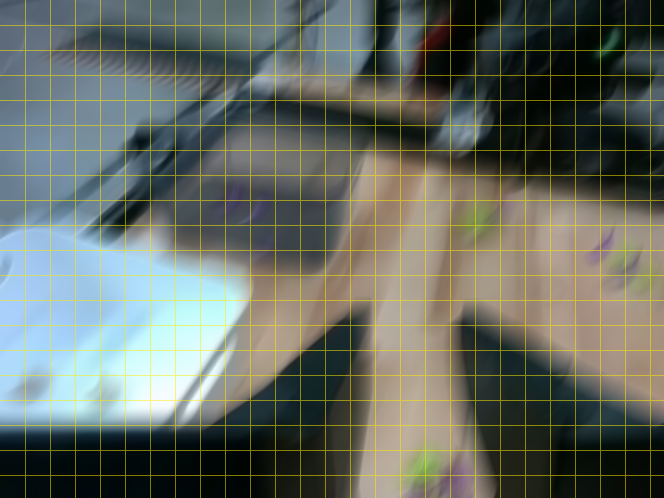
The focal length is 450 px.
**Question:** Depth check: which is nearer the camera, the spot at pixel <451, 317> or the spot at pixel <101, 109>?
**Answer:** spot at pixel <451, 317>

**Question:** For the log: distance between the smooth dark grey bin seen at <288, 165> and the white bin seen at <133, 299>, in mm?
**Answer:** 232

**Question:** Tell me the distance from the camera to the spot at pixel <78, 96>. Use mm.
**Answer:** 2460

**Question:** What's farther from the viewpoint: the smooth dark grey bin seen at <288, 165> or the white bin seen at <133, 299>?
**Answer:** smooth dark grey bin

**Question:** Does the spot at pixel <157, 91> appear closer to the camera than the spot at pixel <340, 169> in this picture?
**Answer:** no

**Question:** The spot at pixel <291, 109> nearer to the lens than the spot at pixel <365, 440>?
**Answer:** no

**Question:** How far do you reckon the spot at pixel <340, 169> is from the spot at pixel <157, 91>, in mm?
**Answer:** 2377

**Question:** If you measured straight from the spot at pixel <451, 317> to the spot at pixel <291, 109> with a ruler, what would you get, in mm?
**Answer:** 389

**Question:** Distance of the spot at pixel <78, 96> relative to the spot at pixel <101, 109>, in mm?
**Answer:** 216

